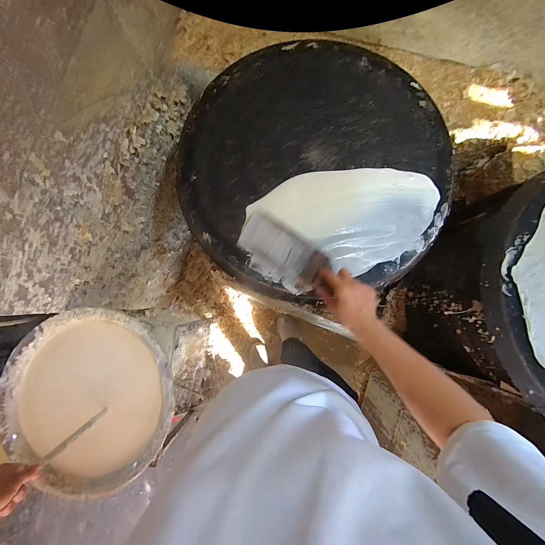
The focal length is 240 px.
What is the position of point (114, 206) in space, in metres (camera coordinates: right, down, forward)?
(-0.427, -0.179, 0.657)

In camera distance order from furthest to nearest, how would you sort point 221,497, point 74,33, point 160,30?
point 160,30
point 74,33
point 221,497

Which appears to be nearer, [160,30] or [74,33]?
[74,33]

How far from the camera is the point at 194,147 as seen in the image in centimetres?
56.0

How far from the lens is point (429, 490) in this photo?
186 millimetres

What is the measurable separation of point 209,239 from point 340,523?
48.4 centimetres

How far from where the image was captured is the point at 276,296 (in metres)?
0.524

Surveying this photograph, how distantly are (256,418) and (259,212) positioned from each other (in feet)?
1.205

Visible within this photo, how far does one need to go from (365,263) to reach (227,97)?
19.58 inches

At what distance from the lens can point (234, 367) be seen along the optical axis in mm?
1221

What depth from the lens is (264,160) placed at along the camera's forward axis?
543 millimetres

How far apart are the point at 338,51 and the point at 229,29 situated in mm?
327

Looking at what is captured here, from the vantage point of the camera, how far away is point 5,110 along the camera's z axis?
0.378m

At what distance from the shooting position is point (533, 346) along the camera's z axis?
19.43 inches

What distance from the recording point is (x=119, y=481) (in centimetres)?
56.7

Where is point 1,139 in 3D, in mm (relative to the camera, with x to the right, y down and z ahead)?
(-430, -210, 385)

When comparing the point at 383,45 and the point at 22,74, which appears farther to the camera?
the point at 383,45

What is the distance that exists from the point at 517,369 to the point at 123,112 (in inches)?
42.13

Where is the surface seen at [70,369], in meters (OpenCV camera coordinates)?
(-0.499, 0.238, 0.599)

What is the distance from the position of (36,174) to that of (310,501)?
25.39 inches

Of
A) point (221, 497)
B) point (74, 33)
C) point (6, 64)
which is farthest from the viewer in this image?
point (74, 33)

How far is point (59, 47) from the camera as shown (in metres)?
0.424
